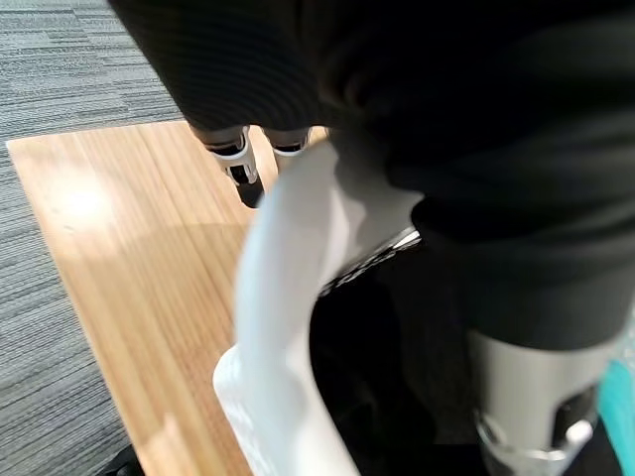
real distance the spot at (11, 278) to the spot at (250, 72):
96.1 centimetres
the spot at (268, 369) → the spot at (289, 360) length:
1.3 centimetres
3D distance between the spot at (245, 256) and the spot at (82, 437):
87.4 centimetres
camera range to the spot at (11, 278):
71.1 centimetres
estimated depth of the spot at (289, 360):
10.9 centimetres
